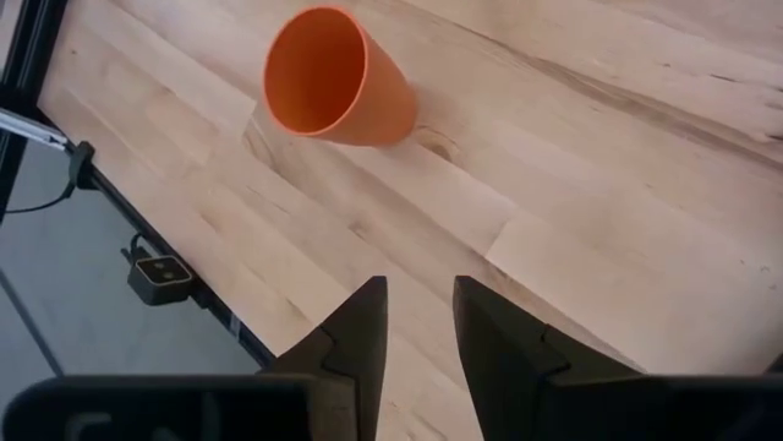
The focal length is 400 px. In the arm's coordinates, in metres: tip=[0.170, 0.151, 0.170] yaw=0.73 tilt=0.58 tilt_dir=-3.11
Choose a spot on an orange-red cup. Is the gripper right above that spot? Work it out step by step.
Orange-red cup: at (340, 98)
Where the gripper would land: (522, 249)
Offset right in the image ≈ -0.134 m
Offset up in the image ≈ 0.119 m
Image right, in the arm's axes = (cos(yaw), sin(yaw)) = (cos(0.73), sin(0.73)) = (0.745, 0.667)
Image up, in the arm's axes = (-sin(yaw), cos(yaw)) = (-0.667, 0.745)
Move = offset right · image right + offset up · image up = -0.134 · (0.745, 0.667) + 0.119 · (-0.667, 0.745) = (-0.179, -0.001) m
New position = tip + move = (0.170, 0.151) + (-0.179, -0.001) = (-0.009, 0.150) m
Distance to move = √((-0.179)² + (-0.001)²) = 0.179 m
Lined up (within 0.02 m)? 0.179 ≥ 0.02, so no
